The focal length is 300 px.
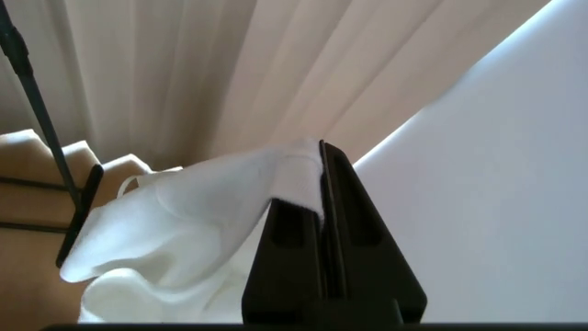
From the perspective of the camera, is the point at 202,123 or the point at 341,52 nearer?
the point at 341,52

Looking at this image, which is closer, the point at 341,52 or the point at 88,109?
the point at 341,52

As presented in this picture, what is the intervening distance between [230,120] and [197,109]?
0.383ft

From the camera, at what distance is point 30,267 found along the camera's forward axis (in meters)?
0.985

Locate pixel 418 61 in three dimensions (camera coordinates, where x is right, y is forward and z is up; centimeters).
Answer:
(34.3, 81.7, 28.9)

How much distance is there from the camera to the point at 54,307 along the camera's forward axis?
0.961 m

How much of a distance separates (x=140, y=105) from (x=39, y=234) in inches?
23.19

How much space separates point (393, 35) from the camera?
2.451ft

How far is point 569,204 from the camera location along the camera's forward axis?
592mm

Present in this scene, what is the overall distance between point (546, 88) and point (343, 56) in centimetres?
47.5

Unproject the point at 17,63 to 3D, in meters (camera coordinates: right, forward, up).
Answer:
(-0.481, 0.507, 0.177)

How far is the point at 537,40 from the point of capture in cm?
70.3

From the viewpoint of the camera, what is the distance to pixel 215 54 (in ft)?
2.659

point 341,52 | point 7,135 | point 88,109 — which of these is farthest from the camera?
point 7,135

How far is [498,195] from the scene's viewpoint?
71.9 centimetres

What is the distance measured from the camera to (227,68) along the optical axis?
2.740 feet

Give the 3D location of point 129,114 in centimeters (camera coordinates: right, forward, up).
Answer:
(-59.9, 106.7, 18.6)

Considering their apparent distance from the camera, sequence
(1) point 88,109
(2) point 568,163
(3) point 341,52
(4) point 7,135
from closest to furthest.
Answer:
(2) point 568,163
(3) point 341,52
(1) point 88,109
(4) point 7,135

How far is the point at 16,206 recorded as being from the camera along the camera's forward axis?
3.436 ft

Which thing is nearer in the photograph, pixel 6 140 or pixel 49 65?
pixel 49 65

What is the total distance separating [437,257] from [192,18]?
0.906 metres

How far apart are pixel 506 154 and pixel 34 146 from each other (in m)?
1.617

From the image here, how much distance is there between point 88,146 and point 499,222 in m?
1.424
